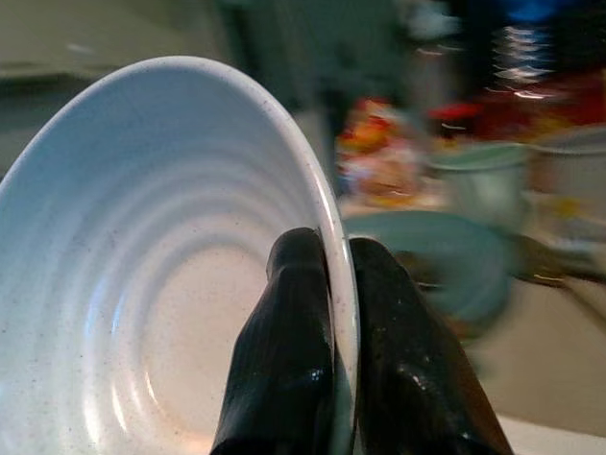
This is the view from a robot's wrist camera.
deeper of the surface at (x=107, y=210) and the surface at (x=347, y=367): the surface at (x=107, y=210)
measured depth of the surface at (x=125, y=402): 15 cm
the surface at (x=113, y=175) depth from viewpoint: 15 cm
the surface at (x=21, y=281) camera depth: 15 cm
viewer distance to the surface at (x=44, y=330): 16 cm
